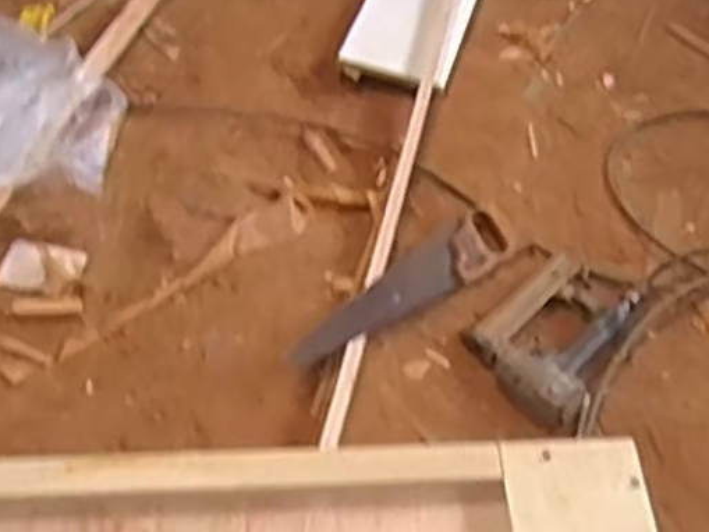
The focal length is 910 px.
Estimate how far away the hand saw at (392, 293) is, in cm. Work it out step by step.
Edges: (295, 368), (497, 223)
Real size ≈ 32.2 cm
Apparent size = √((497 − 295)² + (368 − 223)²) = 249 px
Depth = focal length × real size ÷ apparent size = 910 × 32.2 ÷ 249 = 117.7 cm
